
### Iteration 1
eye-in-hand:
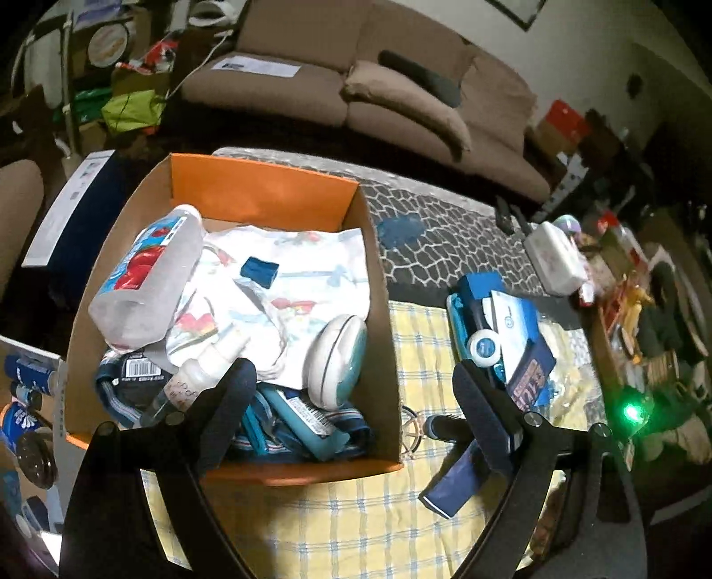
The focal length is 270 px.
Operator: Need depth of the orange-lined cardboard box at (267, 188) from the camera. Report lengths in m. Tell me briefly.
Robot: The orange-lined cardboard box at (267, 188) sits about 0.296m away.
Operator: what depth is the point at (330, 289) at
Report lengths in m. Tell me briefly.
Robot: Its depth is about 0.244m.
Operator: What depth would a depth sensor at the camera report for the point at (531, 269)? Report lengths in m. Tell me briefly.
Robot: 0.569m.
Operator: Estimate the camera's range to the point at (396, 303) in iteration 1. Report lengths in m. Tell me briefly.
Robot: I'd estimate 0.352m.

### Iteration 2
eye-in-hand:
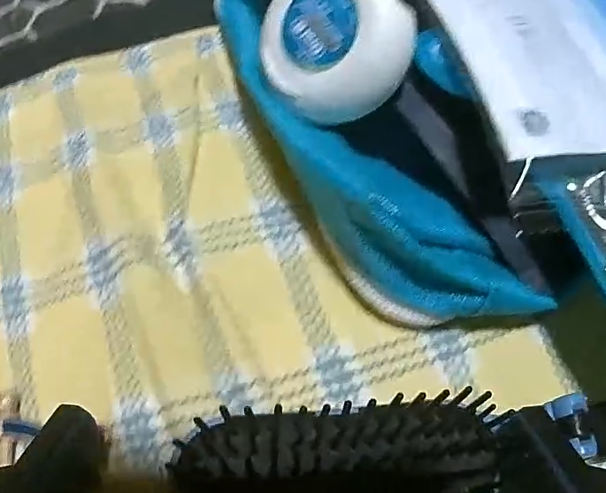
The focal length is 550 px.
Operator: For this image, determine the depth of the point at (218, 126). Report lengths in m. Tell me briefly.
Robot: The camera is 0.174m from the point at (218, 126).
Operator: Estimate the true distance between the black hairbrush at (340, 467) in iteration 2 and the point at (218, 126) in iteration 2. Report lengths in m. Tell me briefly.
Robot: approx 0.116m
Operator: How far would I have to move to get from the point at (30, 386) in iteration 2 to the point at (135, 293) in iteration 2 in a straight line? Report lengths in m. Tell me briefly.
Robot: About 0.038m, straight-line.
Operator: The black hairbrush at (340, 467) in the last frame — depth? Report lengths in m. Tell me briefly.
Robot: I'd say 0.100m.
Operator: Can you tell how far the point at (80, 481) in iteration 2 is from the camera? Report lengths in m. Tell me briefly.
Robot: Roughly 0.096m.
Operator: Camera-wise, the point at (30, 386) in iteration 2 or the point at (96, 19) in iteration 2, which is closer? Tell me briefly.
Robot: I'd say the point at (30, 386) in iteration 2.
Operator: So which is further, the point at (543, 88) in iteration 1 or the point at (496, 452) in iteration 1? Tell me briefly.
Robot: The point at (543, 88) in iteration 1, it's more distant.
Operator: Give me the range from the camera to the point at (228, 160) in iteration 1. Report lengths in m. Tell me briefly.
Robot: About 0.260m from the camera.
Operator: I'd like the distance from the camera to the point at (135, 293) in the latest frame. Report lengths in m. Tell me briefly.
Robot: It's roughly 0.141m from the lens.
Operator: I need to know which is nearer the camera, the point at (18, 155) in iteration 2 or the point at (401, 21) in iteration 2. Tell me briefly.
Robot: Closer: the point at (401, 21) in iteration 2
